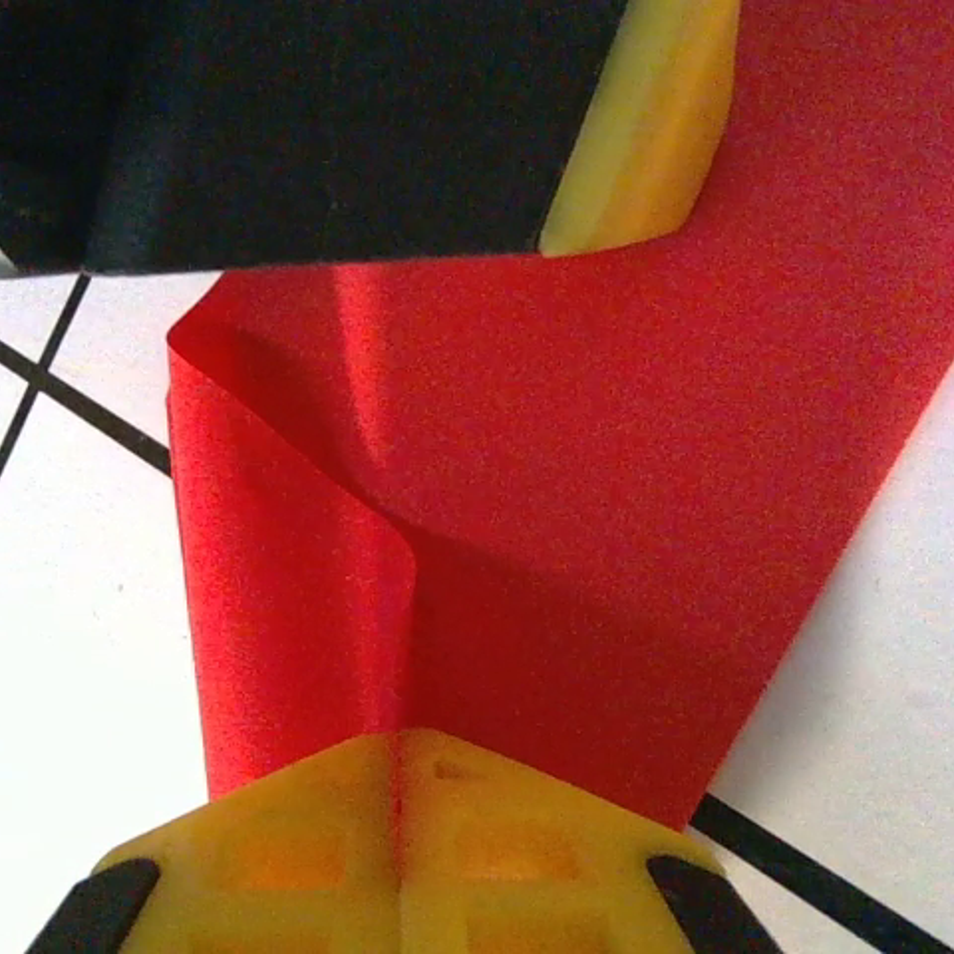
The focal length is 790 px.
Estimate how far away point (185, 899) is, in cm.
5.9
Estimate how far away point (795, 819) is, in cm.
7.8
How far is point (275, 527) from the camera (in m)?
0.114
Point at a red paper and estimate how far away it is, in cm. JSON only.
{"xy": [529, 507], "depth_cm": 9.7}
